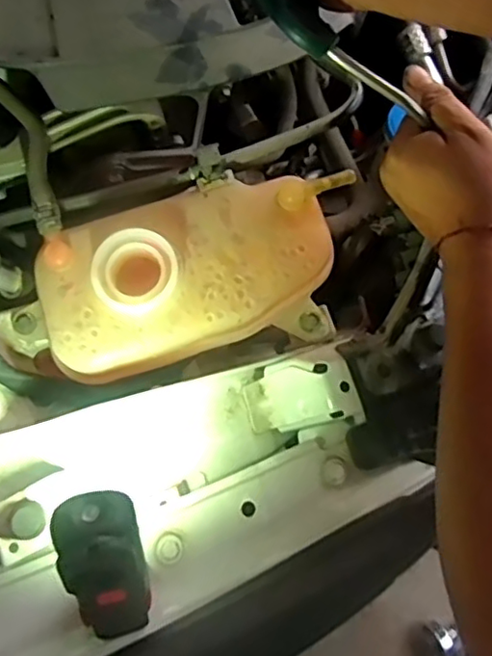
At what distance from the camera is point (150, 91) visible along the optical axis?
0.438m

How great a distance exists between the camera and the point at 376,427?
0.471 m

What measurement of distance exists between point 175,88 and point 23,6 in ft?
0.443

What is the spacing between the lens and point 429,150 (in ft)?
1.234

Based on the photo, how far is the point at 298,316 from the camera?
0.512 metres

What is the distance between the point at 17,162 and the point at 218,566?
342 millimetres

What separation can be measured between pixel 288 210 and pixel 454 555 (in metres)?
0.246

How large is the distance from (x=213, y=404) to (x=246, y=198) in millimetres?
160

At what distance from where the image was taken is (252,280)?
45.0 centimetres

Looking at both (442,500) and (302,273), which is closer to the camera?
(442,500)

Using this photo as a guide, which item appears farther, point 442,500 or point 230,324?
point 230,324

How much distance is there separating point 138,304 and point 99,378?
0.222ft

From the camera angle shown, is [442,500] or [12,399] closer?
[442,500]

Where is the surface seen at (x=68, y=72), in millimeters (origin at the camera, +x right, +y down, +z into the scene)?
(-135, -194, 424)

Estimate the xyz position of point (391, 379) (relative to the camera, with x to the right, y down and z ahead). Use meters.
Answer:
(0.105, 0.032, 0.458)

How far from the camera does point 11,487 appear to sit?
0.431m

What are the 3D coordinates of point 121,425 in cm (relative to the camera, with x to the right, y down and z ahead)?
(-9.2, 6.6, 45.5)

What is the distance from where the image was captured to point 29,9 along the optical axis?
1.394 ft

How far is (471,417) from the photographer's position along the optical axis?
35.5cm

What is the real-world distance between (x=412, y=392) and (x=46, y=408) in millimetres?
281

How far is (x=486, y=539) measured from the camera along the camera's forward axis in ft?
1.100
